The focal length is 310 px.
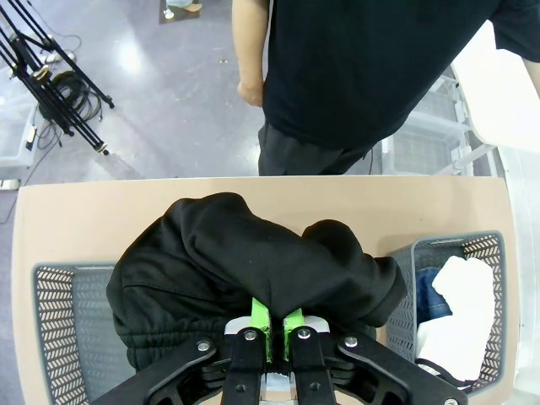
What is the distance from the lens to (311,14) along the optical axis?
379 mm

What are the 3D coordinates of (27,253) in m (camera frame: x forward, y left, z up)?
(0.505, 0.521, -0.105)

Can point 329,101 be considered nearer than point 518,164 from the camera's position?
Yes

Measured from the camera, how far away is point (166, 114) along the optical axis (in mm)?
1553

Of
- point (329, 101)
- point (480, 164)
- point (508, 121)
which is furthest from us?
point (480, 164)

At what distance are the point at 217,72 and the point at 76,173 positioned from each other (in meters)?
0.982

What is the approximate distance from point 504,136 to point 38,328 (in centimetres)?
115.4

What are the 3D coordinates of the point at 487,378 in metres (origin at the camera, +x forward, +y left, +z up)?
(0.414, -0.427, -0.339)

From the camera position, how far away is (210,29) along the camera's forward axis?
5.664 ft

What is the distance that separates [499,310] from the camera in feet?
1.427

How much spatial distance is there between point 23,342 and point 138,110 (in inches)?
54.72

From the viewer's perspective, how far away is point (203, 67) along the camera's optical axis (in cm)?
164.5

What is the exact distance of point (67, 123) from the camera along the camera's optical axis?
141.1 cm

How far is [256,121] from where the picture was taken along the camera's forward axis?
62.34 inches

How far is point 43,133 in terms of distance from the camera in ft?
4.844

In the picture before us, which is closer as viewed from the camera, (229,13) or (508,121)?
(508,121)

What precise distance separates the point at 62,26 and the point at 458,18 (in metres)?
2.613

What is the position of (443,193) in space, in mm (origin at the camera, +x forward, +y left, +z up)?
(600, -386, 25)

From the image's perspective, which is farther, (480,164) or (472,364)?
(480,164)

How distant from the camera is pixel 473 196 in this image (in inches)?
23.84

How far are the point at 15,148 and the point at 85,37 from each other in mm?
929

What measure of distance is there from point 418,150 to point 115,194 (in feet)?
5.311

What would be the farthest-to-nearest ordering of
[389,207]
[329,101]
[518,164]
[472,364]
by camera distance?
[518,164] → [389,207] → [329,101] → [472,364]
